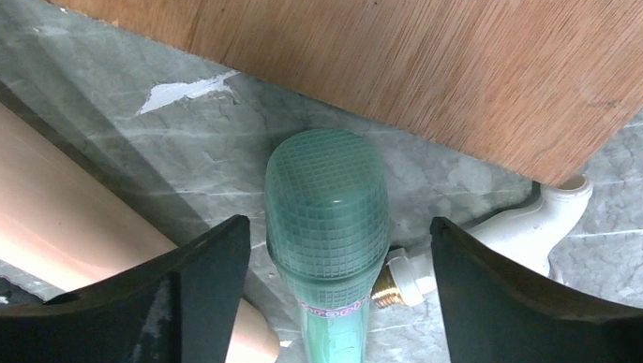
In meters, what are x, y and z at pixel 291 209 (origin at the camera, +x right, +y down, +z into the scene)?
(-0.009, 0.008, 0.127)

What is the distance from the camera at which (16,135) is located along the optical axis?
0.381 feet

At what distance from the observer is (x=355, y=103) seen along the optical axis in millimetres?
128

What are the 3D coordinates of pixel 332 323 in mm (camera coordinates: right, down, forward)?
(5, 59, 169)

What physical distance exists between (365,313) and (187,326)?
0.10 m

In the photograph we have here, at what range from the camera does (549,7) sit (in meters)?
0.11

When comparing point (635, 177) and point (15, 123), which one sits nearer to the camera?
point (15, 123)

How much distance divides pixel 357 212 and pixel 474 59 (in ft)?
0.20

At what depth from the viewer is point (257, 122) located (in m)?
0.14

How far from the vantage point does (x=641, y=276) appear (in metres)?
0.25

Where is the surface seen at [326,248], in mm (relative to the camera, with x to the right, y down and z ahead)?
(2, 21, 130)

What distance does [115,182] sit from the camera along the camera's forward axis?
15.8 centimetres

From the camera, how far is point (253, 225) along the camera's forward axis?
0.593 feet

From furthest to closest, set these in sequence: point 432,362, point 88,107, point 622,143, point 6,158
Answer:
point 432,362
point 622,143
point 88,107
point 6,158

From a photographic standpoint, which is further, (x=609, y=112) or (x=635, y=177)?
(x=635, y=177)

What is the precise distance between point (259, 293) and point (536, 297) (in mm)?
166

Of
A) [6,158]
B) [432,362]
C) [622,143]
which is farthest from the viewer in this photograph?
[432,362]

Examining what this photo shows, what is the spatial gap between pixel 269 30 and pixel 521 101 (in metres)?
0.09

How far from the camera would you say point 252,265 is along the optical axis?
0.654ft

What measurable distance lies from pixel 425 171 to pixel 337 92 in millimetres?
63

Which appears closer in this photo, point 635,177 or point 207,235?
point 207,235

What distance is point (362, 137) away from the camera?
0.15 metres

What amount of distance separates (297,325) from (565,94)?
187mm
